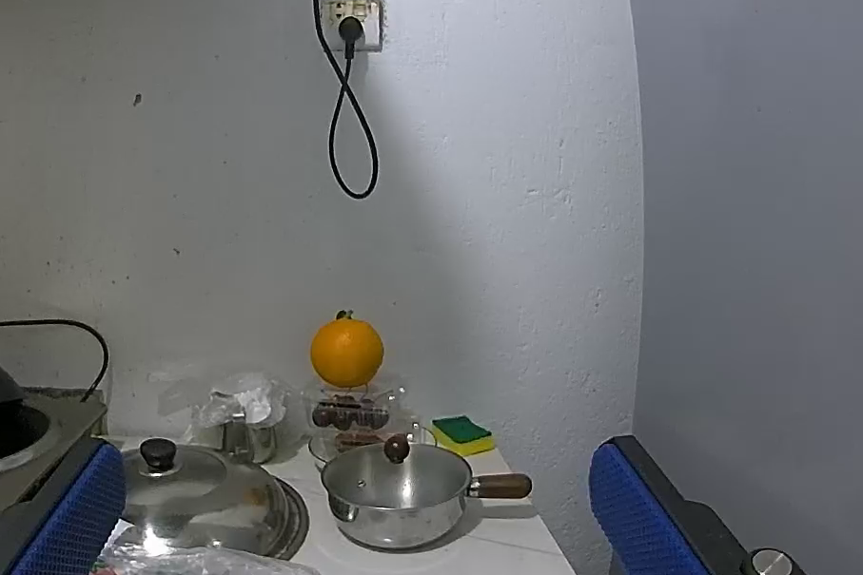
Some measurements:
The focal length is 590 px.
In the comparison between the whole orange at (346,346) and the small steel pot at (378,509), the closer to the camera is the small steel pot.
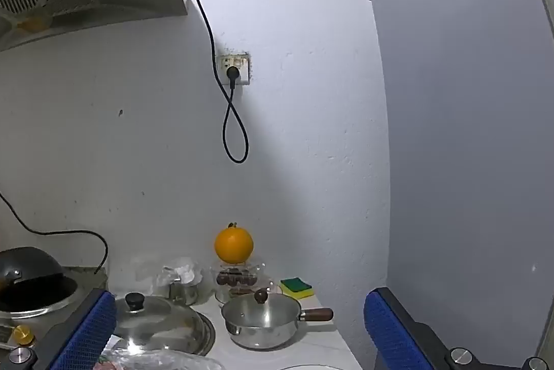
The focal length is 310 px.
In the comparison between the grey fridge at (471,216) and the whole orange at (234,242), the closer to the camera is the grey fridge.
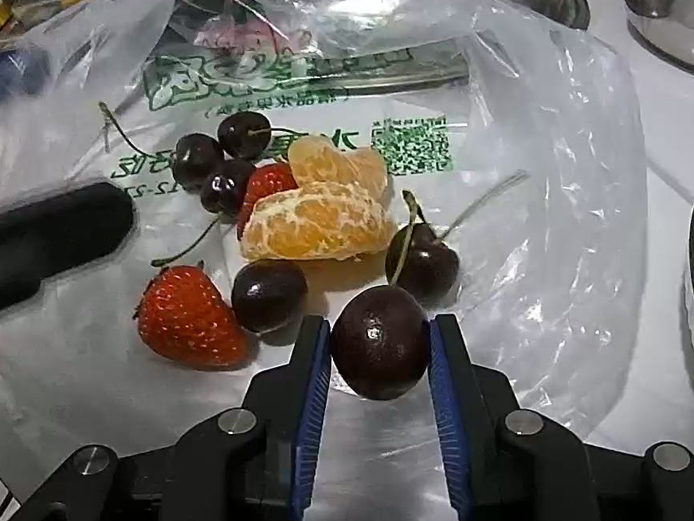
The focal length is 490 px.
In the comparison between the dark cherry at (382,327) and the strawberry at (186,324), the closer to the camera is the dark cherry.
